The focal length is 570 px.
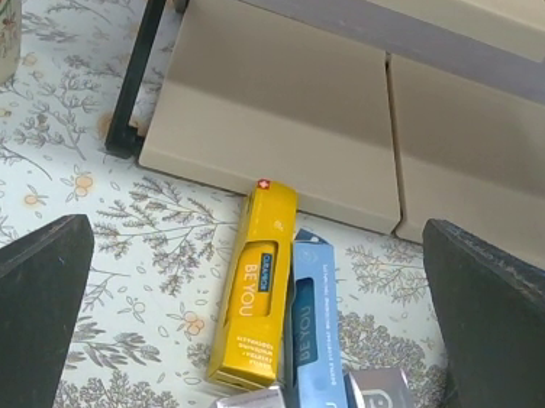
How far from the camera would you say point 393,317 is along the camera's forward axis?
472mm

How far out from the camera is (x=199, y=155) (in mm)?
462

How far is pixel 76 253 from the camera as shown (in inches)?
5.48

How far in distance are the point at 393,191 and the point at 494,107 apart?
22.4 centimetres

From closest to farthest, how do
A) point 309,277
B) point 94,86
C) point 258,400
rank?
point 258,400
point 309,277
point 94,86

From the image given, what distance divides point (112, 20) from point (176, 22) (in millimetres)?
65

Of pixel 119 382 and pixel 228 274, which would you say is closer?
pixel 119 382

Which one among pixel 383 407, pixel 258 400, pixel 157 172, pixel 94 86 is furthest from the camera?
pixel 94 86

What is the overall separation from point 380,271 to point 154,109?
24.5 cm

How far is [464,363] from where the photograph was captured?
0.124 meters

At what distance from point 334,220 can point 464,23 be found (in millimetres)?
220

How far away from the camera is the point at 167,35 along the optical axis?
0.570m

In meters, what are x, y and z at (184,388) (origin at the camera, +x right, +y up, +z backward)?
(-0.058, -0.122, -0.383)

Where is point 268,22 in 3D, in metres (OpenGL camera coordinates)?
(-0.004, 0.196, -0.602)

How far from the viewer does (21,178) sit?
42.8 centimetres

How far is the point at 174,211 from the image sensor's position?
18.03 inches

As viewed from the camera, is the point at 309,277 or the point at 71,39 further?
the point at 71,39

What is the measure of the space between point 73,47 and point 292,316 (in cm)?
32.3

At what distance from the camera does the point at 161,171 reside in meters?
0.464

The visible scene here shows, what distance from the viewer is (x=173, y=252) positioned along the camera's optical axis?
43.6 cm

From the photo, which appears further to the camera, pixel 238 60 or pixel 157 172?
pixel 238 60

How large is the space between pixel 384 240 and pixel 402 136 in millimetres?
116

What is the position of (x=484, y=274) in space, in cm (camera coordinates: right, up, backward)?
(4.1, -1.4, -11.3)
